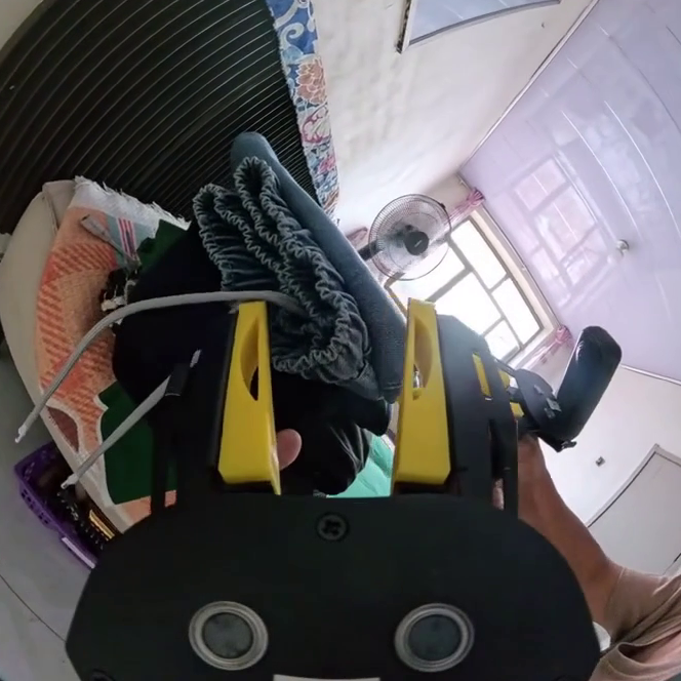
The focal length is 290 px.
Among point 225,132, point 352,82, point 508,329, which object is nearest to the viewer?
point 225,132

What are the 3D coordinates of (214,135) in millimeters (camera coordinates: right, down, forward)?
(-301, -472, 532)

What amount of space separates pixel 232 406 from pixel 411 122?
1.854 m

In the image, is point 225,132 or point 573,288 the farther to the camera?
point 573,288

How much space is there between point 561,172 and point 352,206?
2469mm

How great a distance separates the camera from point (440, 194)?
3.645 metres

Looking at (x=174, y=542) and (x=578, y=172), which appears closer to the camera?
(x=174, y=542)

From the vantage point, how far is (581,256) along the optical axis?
276.7cm

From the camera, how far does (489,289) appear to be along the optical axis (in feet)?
13.321

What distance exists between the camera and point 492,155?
9.586ft

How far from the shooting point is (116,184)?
17.64 inches

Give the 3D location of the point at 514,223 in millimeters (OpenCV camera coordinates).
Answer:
(2529, -1634, 3491)

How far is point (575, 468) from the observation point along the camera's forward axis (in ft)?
8.247

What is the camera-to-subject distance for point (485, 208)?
12.485ft

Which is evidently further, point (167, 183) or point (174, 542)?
point (167, 183)

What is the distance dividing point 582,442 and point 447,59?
4013 millimetres

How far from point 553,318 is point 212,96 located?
513.3cm

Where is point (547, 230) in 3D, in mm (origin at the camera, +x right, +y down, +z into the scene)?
(2736, -1374, 3030)

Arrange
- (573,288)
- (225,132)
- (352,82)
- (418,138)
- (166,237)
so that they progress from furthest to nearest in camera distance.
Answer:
(573,288) → (418,138) → (352,82) → (225,132) → (166,237)

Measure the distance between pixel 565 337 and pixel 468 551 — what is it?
525.2 centimetres

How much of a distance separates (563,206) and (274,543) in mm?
3957

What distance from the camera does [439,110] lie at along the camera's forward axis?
54.66 inches

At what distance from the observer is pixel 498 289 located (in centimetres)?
406.8
